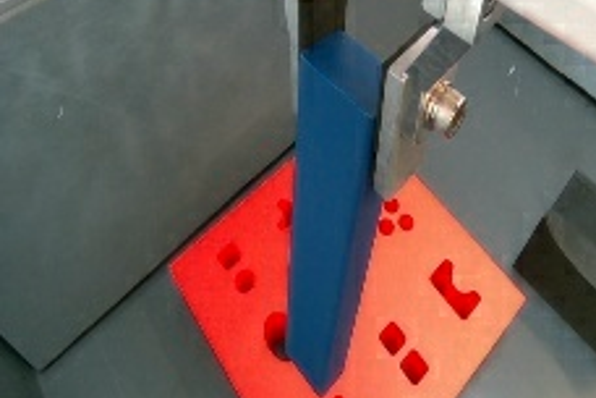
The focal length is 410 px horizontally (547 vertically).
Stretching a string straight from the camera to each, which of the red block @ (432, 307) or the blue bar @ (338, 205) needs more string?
the red block

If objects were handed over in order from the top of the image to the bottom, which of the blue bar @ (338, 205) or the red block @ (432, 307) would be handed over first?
the blue bar

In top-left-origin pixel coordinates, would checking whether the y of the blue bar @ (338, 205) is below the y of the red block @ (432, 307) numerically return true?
yes

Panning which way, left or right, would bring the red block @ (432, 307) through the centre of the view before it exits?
right

